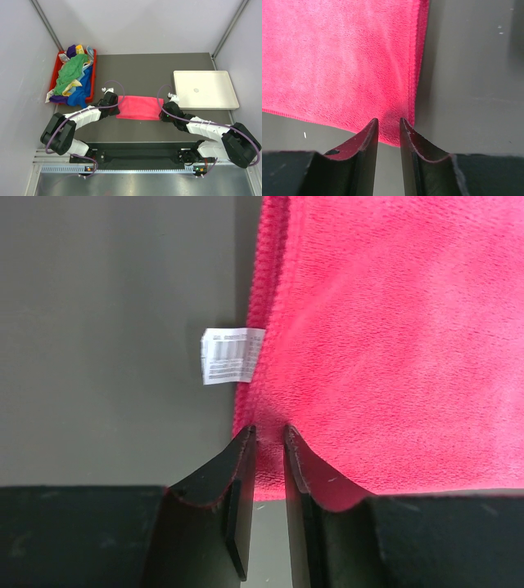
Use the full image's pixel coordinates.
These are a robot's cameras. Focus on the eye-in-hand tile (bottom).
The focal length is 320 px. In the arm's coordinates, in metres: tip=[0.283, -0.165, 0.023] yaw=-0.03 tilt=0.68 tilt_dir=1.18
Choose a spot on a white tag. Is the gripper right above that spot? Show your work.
White tag: pixel (231, 354)
Spot straight below the gripper: (268, 433)
Gap right in the picture ≈ -0.016 m
Gap up in the picture ≈ 0.038 m
Picture right, in the arm's axes = (cos(yaw), sin(yaw)) = (cos(-0.03), sin(-0.03)) = (1.000, -0.030)
Picture up, in the arm's axes = (-sin(yaw), cos(yaw)) = (0.030, 1.000)
Move = gap right × picture right + gap up × picture up = -0.016 × (1.000, -0.030) + 0.038 × (0.030, 1.000) = (-0.015, 0.038) m
New position = tip + move = (0.283, -0.165) + (-0.015, 0.038) = (0.268, -0.127) m
Distance to move = √((-0.015)² + 0.038²) = 0.041 m
Lined up (within 0.02 m)? 0.041 ≥ 0.02, so no
